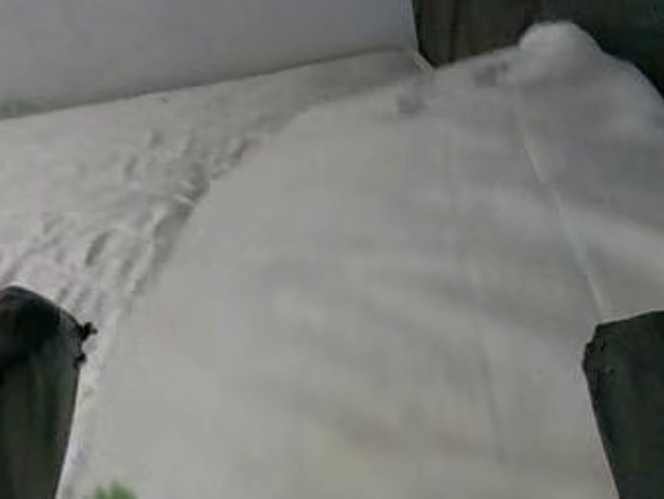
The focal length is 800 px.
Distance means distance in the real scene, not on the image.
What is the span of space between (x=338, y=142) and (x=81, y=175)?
729mm

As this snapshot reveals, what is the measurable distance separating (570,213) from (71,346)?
22.0cm

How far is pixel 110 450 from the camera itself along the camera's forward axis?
11.27 inches

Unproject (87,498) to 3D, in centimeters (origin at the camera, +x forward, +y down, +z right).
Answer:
(27.6, 8.9, -8.7)

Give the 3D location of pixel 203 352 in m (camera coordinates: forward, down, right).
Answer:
(0.289, 0.038, -0.047)

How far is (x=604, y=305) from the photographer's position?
23.5 centimetres

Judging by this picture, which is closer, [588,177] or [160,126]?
[588,177]

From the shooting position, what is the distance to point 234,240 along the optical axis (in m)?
0.36

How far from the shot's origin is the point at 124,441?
0.926 ft

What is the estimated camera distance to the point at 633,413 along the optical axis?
3.75 inches

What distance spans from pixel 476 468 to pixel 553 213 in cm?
11.9

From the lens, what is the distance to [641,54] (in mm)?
493

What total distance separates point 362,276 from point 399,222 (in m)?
0.04

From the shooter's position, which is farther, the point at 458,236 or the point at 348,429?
the point at 458,236

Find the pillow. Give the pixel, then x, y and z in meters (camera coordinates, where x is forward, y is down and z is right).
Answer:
[431, 423], at (0.211, 0.046, 0.026)

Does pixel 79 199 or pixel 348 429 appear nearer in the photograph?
pixel 348 429

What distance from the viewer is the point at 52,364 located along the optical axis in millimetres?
87

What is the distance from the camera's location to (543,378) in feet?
0.70
